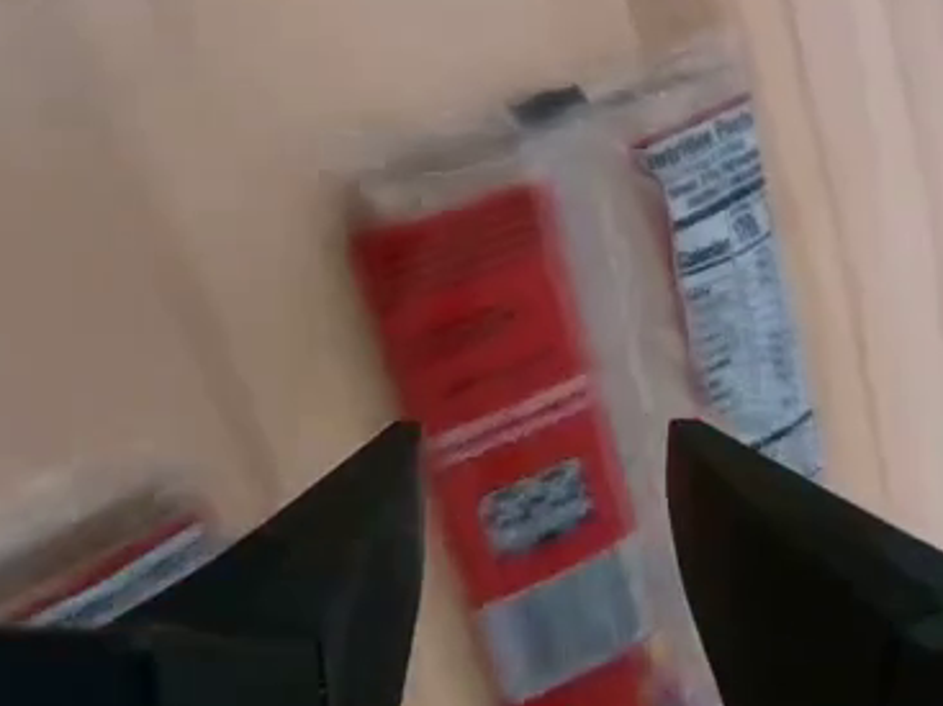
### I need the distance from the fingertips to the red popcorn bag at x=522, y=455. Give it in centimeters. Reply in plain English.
6.9 cm in a straight line.

